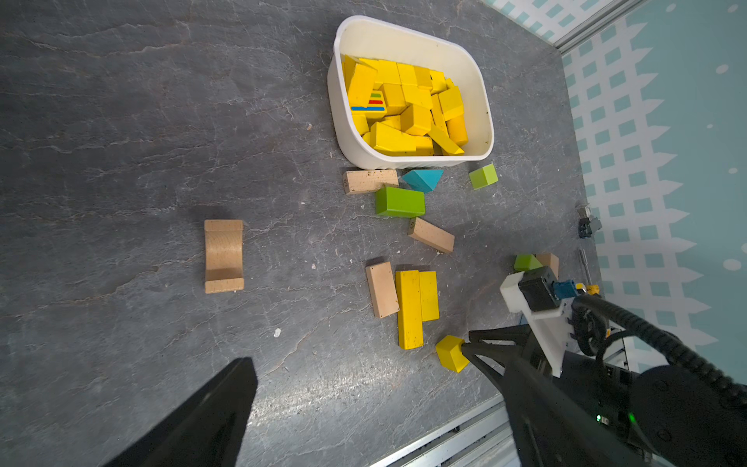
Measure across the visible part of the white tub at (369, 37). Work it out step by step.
Actual size ≈ 17.1 cm
Edges: (406, 28), (414, 167)
Size in the image = √((414 - 406)² + (167 - 28)²) = 139 px
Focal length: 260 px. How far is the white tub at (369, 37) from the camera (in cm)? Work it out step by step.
Depth = focal length · actual size / size in the image = 260 · 17.1 / 139 = 32.0 cm
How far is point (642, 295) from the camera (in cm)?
61.5
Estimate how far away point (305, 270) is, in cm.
28.6
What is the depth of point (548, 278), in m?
0.26
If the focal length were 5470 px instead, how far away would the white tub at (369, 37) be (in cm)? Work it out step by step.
Depth = focal length · actual size / size in the image = 5470 · 17.1 / 139 = 672.9 cm
